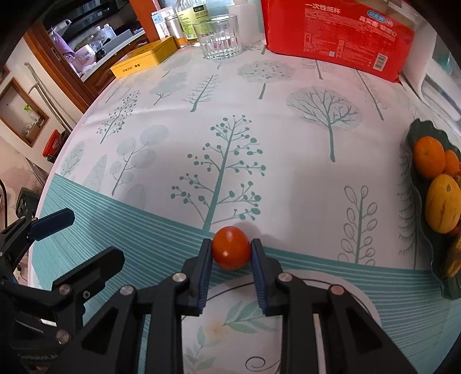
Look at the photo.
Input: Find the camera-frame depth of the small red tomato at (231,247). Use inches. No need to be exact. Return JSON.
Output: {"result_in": 4}
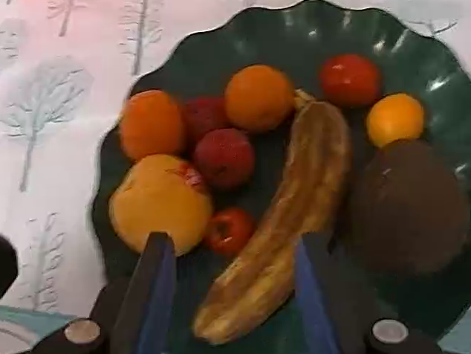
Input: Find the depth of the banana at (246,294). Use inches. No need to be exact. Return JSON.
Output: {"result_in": 8}
